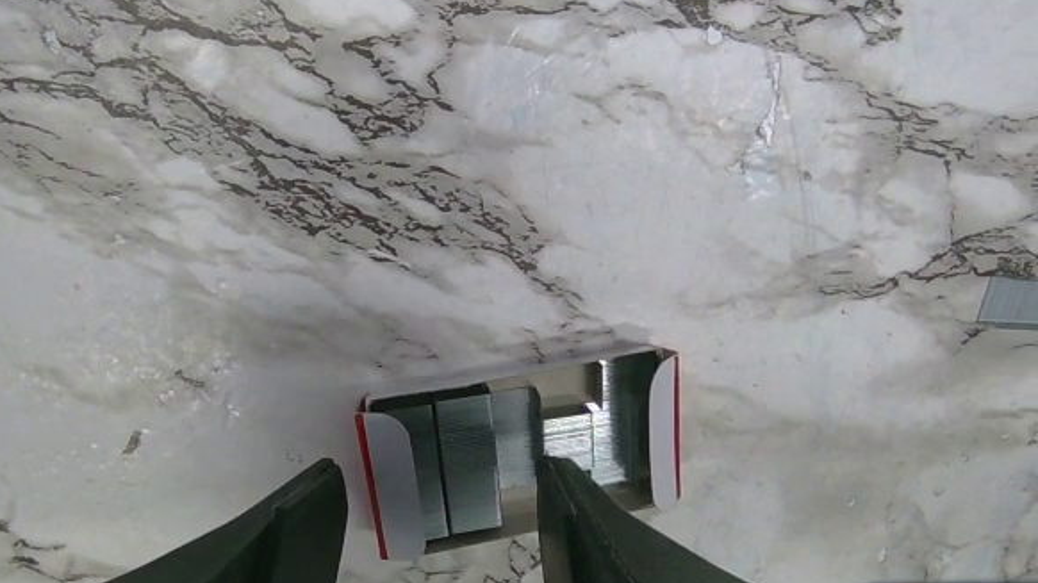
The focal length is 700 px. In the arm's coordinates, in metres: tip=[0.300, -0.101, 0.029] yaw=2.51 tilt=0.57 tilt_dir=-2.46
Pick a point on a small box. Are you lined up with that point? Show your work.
Small box: at (453, 446)
Going straight down, the gripper lands at: (434, 454)
Offset right in the picture ≈ 0.005 m
Offset up in the picture ≈ 0.002 m
Picture right, in the arm's axes = (cos(yaw), sin(yaw)) = (cos(2.51), sin(2.51)) = (-0.807, 0.590)
Picture up, in the arm's axes = (-sin(yaw), cos(yaw)) = (-0.590, -0.807)
Move = offset right × picture right + offset up × picture up = 0.005 × (-0.807, 0.590) + 0.002 × (-0.590, -0.807) = (-0.005, 0.001) m
Goal = tip + move = (0.300, -0.101) + (-0.005, 0.001) = (0.295, -0.100) m
Distance to move = √((-0.005)² + 0.001²) = 0.005 m
Lined up (within 0.02 m)? 0.005 < 0.02, so yes
